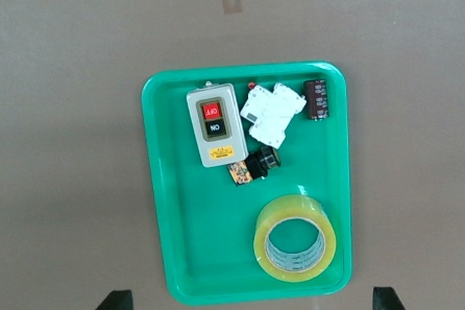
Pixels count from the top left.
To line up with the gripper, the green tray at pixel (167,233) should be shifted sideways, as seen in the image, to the right.
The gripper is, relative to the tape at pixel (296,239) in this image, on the left.
